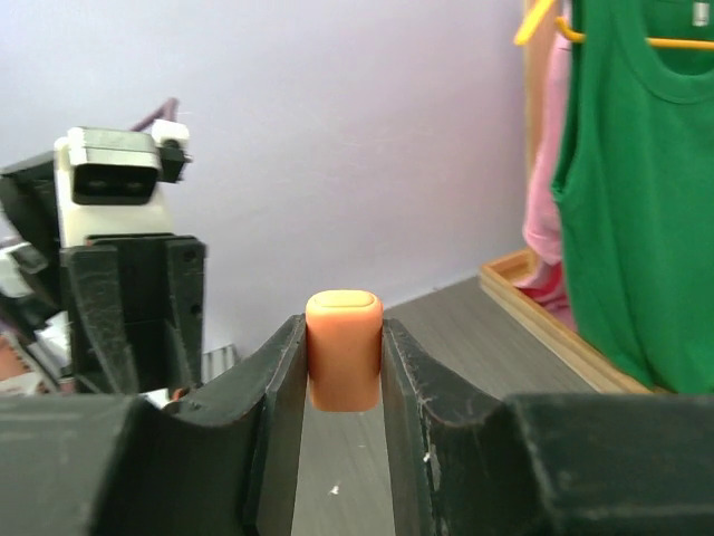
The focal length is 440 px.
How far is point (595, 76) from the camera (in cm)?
36.1
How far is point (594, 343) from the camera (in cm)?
55.4
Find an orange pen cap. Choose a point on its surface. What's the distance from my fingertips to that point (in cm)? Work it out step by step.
Where the fingertips would meet: pixel (344, 325), depth: about 14.9 cm
Orange pen cap: pixel (344, 347), depth: about 13.2 cm
Ahead = object depth - fingertip depth = 13.2 - 14.9 = -1.7 cm
Right of the fingertips: about 0.0 cm
Down from the fingertips: about 0.5 cm
Distance = sqrt(ahead^2 + right^2 + down^2) = sqrt((-1.7)^2 + 0.0^2 + 0.5^2) = 1.8 cm
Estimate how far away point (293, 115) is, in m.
0.711
